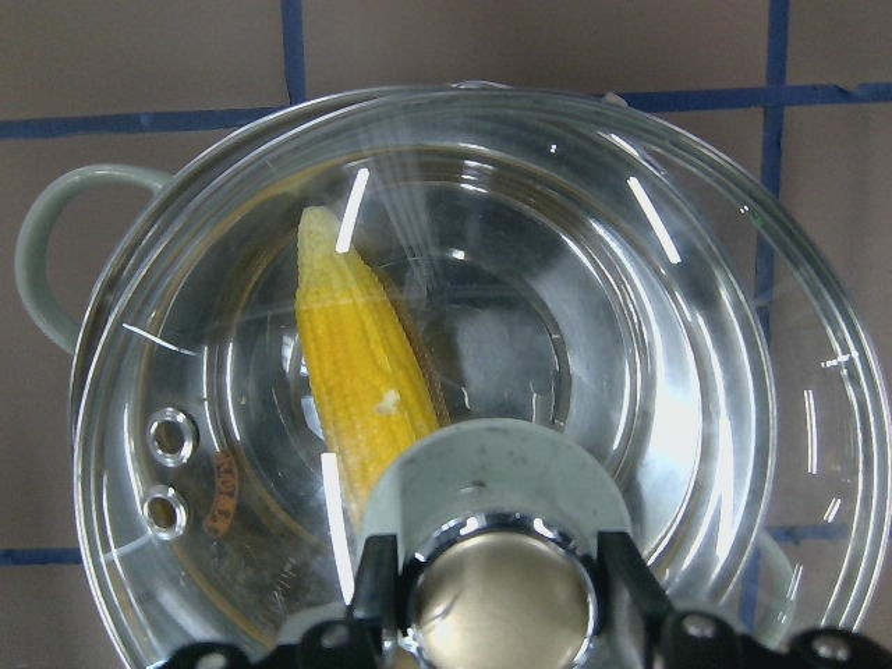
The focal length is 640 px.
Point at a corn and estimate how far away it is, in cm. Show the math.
Position in the image: (377, 410)
Endpoints: (308, 372), (408, 339)
Size in the image = √((408 − 308)² + (372 − 339)²) = 105 px
Physical size ≈ 4.3 cm
Depth = focal length × physical size ÷ size in the image = 640 × 4.3 ÷ 105 = 26.2 cm
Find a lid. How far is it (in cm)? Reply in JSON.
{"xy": [590, 251], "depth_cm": 24.7}
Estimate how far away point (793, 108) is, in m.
0.325
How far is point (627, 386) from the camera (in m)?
0.277
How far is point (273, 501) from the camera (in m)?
0.254
